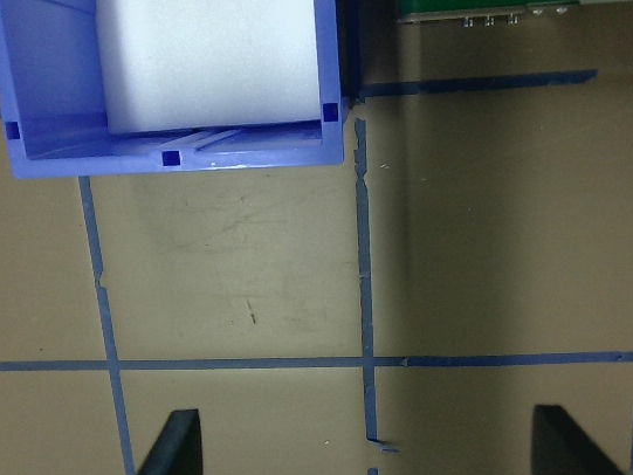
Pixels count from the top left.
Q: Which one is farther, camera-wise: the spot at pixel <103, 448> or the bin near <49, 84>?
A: the spot at pixel <103, 448>
